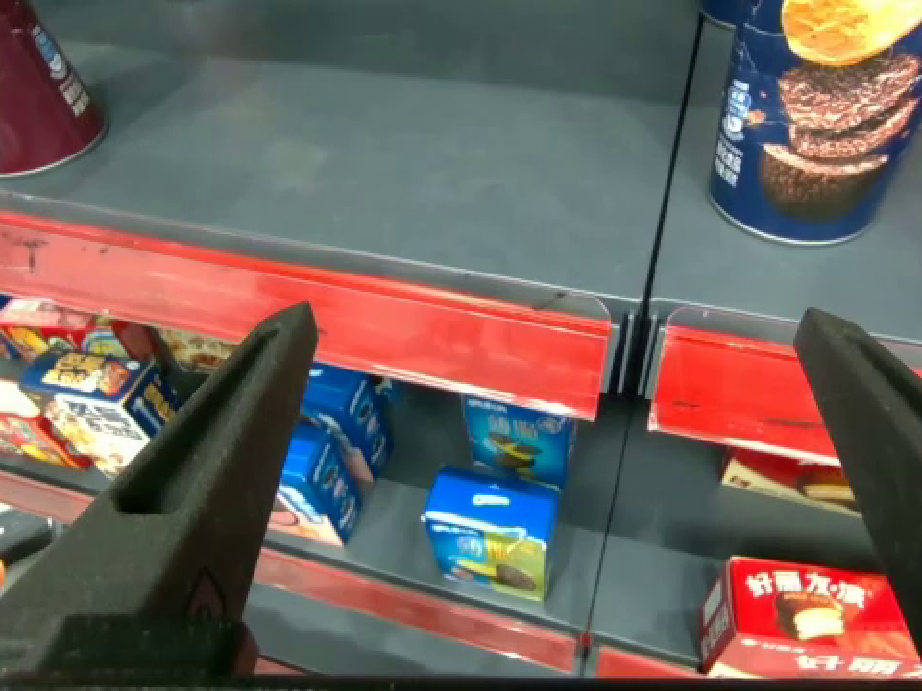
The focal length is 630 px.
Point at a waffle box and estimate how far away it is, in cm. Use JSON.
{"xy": [106, 400], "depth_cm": 50.1}
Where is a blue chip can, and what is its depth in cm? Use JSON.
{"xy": [840, 60], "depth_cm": 18.4}
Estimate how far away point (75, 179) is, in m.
0.292
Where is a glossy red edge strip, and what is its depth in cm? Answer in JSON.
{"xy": [734, 396], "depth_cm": 21.6}
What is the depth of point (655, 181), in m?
0.266
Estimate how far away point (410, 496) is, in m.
0.566
